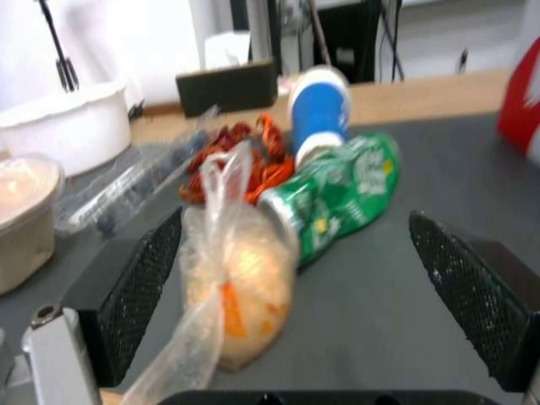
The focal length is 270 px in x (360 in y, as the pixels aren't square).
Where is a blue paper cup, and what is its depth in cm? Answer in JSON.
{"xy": [318, 109], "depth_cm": 34.9}
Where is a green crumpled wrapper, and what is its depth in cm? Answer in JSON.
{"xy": [338, 191], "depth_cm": 24.6}
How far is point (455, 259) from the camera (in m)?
0.09
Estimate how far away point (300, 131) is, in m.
0.35
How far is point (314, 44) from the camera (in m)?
2.43
